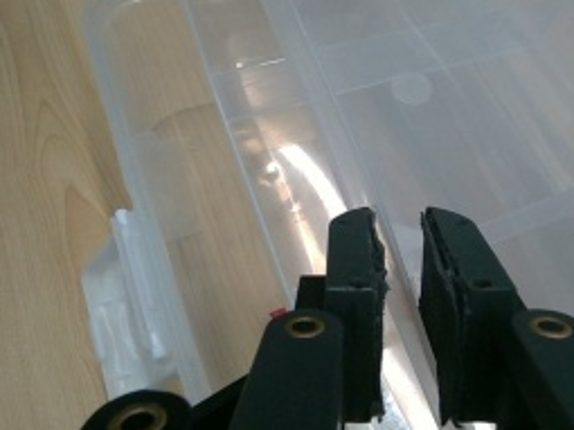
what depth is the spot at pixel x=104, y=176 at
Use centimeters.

Roughly 32.4 cm from the viewpoint.

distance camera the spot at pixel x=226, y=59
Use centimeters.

30.4 cm from the camera.

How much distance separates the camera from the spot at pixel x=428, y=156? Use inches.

I'd estimate 11.2 in.

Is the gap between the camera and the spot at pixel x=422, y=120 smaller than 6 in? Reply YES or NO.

NO

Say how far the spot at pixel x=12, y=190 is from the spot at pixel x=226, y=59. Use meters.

About 0.151 m.

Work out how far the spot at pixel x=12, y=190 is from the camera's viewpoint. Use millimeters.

Depth: 319 mm.

